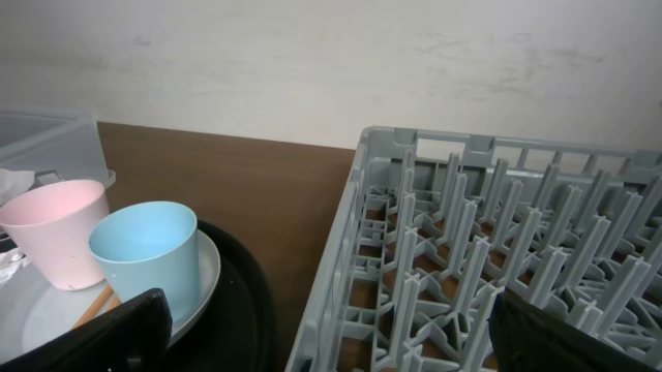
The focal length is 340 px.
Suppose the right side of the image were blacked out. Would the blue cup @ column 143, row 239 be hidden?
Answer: no
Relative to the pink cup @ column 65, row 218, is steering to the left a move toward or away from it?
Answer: toward
